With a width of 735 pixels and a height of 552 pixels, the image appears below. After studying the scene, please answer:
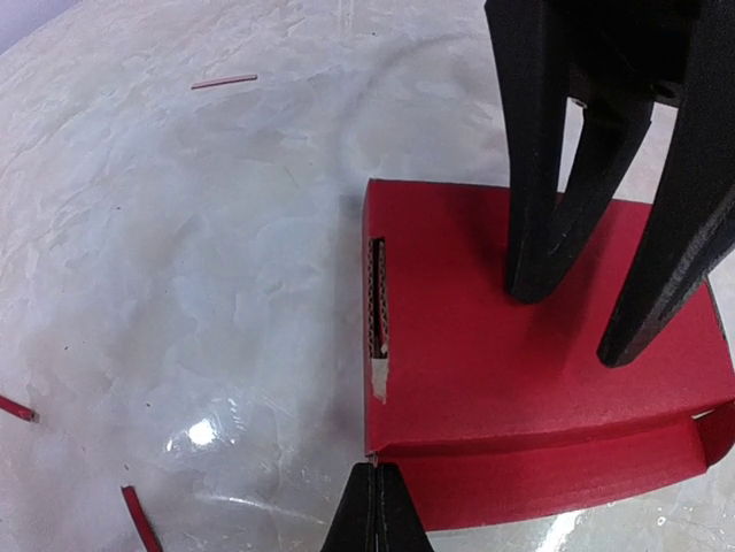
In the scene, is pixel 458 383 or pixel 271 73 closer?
pixel 458 383

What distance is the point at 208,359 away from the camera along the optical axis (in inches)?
4.71

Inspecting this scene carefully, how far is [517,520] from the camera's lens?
0.320 feet

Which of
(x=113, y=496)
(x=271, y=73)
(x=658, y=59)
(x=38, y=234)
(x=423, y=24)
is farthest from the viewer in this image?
(x=423, y=24)

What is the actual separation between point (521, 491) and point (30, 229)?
0.715 ft

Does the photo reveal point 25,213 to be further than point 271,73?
No

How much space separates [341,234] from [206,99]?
0.353 feet

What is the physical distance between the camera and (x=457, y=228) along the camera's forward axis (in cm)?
11.8

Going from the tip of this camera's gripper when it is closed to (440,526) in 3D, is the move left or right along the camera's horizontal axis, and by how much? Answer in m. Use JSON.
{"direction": "right", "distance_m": 0.019}

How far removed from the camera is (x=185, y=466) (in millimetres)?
103

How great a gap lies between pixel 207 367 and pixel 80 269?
0.07 metres

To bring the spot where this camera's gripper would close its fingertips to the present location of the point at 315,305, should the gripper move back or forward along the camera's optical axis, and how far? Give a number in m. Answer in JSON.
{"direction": "forward", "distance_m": 0.036}

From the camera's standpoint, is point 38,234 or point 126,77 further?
point 126,77

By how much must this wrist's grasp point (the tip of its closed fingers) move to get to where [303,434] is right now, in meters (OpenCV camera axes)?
(-0.020, -0.005, 0.017)

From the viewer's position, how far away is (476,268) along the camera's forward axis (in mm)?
111

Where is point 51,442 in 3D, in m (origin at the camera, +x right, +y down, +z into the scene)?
(-0.108, 0.056, 0.100)

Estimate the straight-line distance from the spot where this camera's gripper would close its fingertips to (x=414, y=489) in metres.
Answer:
0.01

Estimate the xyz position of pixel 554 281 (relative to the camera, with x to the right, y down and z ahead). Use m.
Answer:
(0.051, 0.001, 0.104)

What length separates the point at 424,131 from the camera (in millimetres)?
172

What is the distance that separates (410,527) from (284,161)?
0.456 feet

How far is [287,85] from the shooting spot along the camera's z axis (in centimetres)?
18.4

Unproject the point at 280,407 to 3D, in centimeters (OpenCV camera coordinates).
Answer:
(-2.6, 3.9, 11.4)

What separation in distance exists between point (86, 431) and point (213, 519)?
52mm

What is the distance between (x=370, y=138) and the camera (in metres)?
0.17

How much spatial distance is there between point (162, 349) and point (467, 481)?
10.3cm

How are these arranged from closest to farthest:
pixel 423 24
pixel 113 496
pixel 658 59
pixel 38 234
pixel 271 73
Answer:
1. pixel 658 59
2. pixel 113 496
3. pixel 38 234
4. pixel 271 73
5. pixel 423 24

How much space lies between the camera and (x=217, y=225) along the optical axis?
143mm
